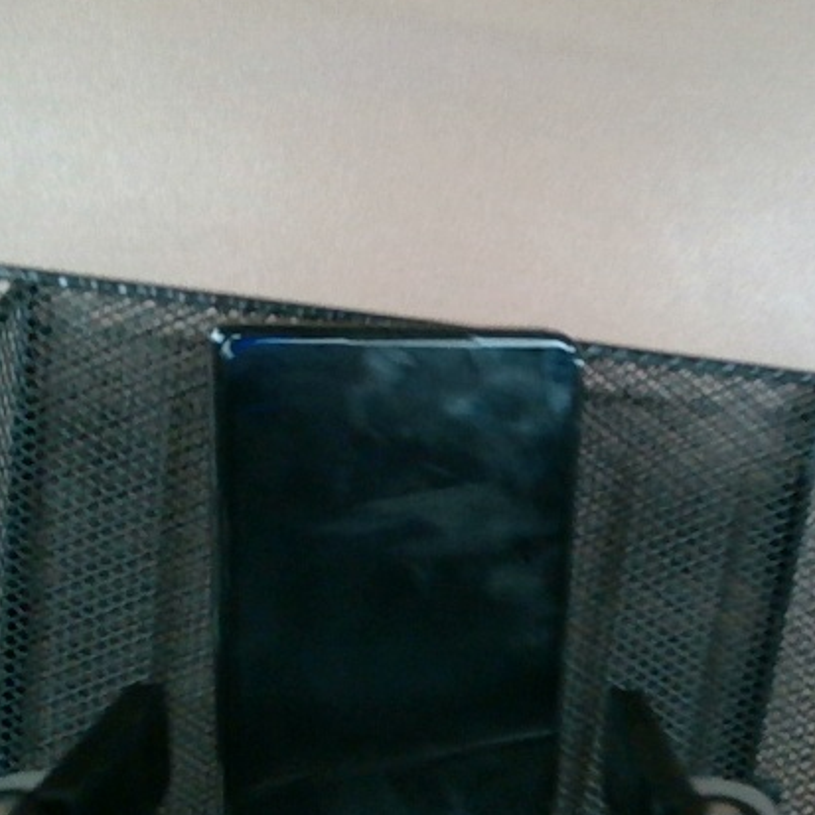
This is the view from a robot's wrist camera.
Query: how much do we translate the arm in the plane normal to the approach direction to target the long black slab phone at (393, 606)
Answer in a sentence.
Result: To center the long black slab phone at (393, 606) on the tool axis, the gripper moves 0.2 cm to the right and 3.3 cm up.
